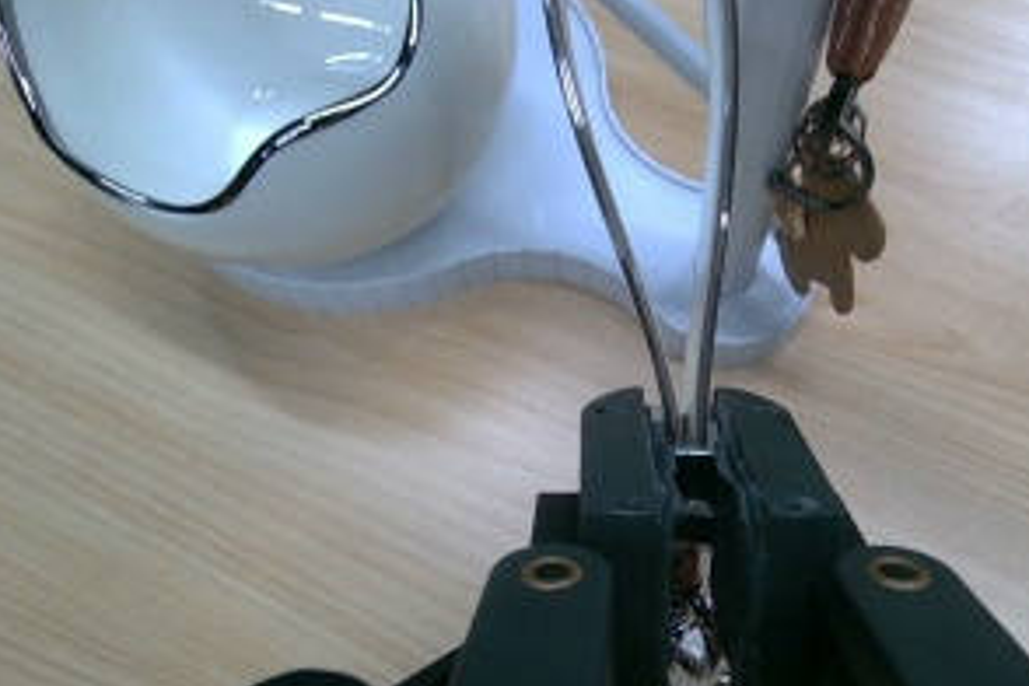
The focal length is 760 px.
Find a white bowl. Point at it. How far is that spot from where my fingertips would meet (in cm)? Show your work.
Where the fingertips would meet: at (677, 456), depth ~ 11.2 cm
White bowl: at (344, 103), depth ~ 17.1 cm
Ahead = object depth - fingertip depth = 17.1 - 11.2 = 5.9 cm
Right of the fingertips ~ -7.0 cm
Down from the fingertips ~ -7.6 cm
Total distance = sqrt(ahead**2 + right**2 + down**2) = sqrt(5.9**2 + (-7.0)**2 + (-7.6)**2) = 11.9 cm
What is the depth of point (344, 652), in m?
0.211
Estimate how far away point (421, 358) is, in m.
0.246
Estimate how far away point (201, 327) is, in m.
0.250
